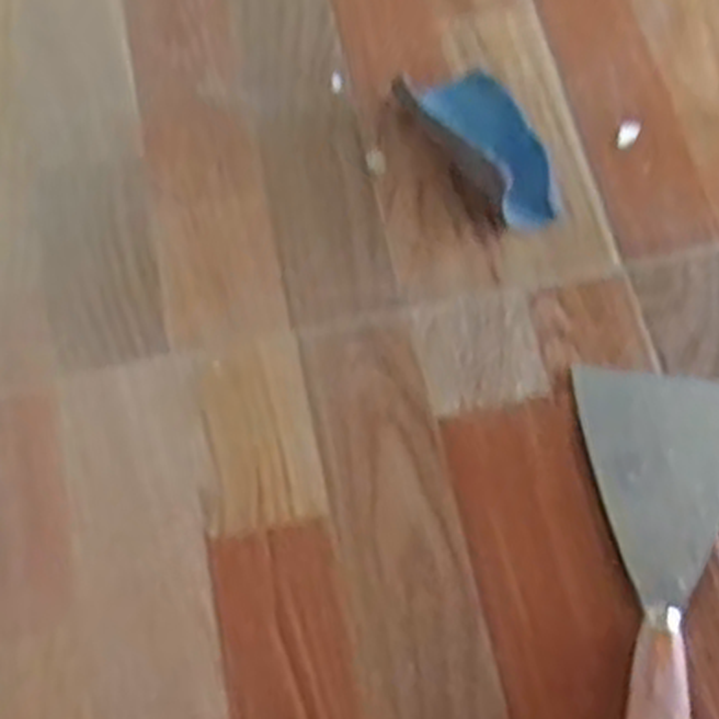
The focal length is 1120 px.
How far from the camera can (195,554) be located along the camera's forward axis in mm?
515

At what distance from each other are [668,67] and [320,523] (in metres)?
0.32

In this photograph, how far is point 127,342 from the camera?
0.55 m

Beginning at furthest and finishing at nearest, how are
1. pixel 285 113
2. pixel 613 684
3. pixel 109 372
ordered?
pixel 285 113, pixel 109 372, pixel 613 684

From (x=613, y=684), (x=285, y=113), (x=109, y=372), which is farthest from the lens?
(x=285, y=113)

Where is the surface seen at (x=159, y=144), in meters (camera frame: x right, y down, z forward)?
(-0.106, -0.115, 0.598)

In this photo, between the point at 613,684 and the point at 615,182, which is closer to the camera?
the point at 613,684

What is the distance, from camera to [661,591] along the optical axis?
49.4 cm

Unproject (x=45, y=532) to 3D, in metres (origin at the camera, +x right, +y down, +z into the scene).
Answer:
(-0.140, 0.076, 0.519)

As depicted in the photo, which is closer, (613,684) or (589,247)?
(613,684)

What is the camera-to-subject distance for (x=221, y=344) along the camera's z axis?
55.2cm

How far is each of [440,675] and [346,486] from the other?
94 mm

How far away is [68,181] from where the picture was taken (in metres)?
0.59

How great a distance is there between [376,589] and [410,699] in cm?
4.9

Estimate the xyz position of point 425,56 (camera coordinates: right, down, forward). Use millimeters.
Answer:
(36, -168, 610)

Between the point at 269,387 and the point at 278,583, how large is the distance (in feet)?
0.30

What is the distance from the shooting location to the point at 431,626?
50.3cm

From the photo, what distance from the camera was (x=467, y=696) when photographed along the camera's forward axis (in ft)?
1.61

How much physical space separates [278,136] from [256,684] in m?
0.28

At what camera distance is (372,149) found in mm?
587

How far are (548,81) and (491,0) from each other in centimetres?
7.2

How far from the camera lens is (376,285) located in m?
0.56
